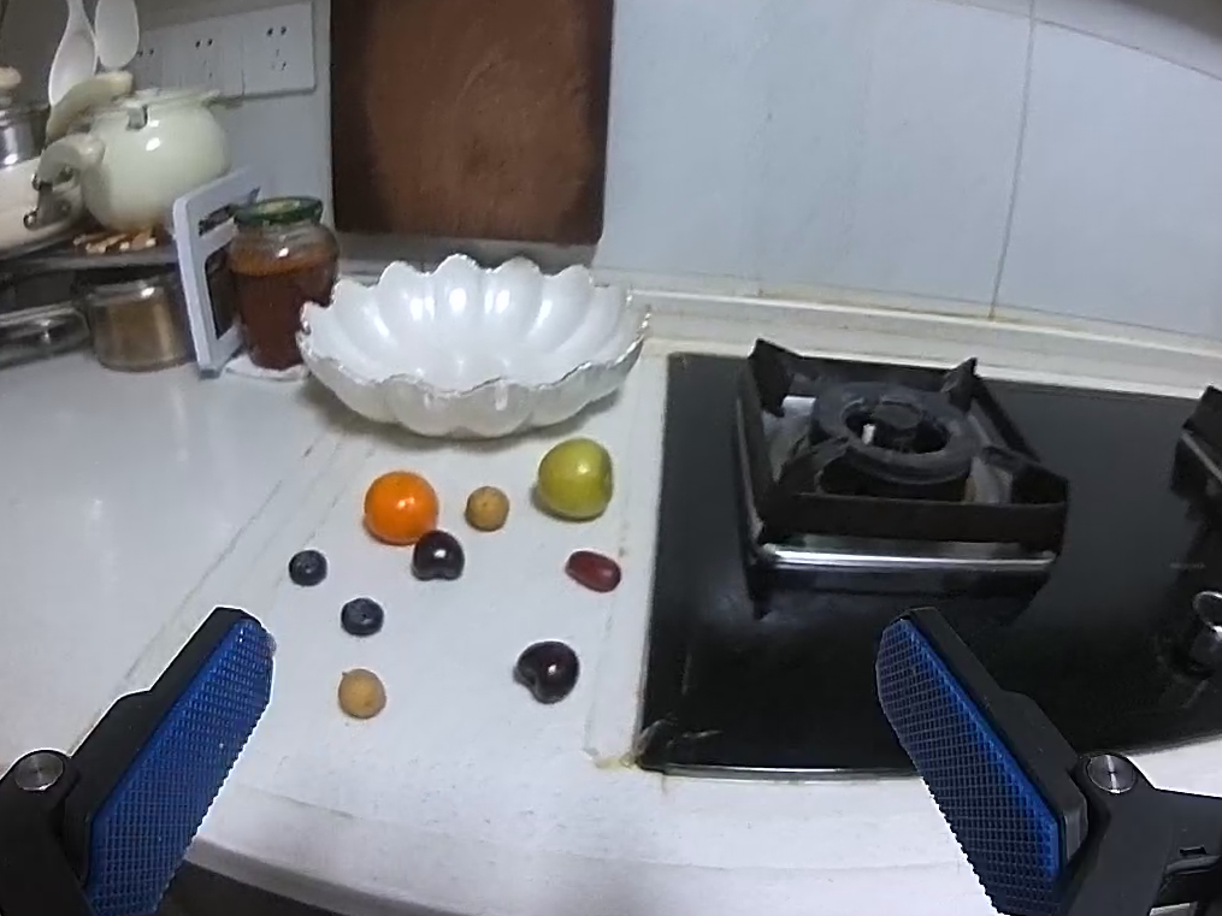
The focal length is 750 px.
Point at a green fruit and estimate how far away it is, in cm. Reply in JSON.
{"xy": [573, 479], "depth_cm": 44.1}
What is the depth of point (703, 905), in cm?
23.2
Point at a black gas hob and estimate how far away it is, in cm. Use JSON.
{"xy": [986, 515], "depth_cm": 38.4}
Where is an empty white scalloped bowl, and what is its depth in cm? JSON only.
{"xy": [474, 347], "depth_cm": 67.9}
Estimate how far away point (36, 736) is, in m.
0.269
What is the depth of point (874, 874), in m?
0.237
